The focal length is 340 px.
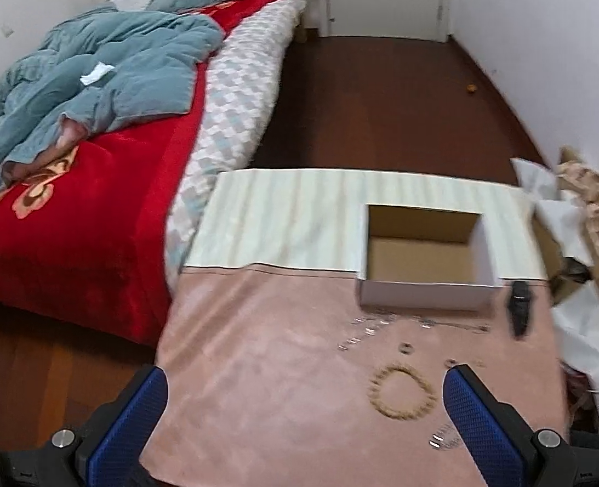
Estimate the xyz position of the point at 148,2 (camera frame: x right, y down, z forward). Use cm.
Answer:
(-89.9, -146.2, 148.1)

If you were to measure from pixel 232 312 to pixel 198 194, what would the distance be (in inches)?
8.62

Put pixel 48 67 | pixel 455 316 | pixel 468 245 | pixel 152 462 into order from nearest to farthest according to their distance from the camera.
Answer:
1. pixel 152 462
2. pixel 455 316
3. pixel 468 245
4. pixel 48 67

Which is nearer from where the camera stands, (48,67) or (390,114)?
(48,67)

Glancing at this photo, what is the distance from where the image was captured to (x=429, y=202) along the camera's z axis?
51.0 centimetres

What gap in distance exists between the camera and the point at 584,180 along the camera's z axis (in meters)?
0.718

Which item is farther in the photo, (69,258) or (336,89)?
(336,89)

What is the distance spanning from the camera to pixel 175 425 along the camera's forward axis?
344 mm

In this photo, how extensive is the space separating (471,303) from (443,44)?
2237 millimetres

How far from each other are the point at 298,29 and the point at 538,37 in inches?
57.87

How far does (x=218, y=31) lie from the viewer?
849 millimetres

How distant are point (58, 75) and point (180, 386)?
3.061 feet

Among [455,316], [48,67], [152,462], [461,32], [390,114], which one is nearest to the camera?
[152,462]

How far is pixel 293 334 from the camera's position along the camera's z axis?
406 millimetres

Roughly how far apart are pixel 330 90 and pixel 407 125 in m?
0.445

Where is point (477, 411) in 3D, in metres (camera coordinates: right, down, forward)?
(0.052, 0.048, 0.079)

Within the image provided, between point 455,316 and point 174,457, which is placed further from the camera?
point 455,316

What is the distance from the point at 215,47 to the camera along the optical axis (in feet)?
2.773

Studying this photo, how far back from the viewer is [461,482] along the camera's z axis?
274 mm

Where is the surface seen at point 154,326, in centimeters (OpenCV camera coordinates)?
(-27.0, 15.0, 56.9)

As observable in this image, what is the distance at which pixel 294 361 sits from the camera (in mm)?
385

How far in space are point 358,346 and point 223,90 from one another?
64.8 cm

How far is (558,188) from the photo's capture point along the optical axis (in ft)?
2.558
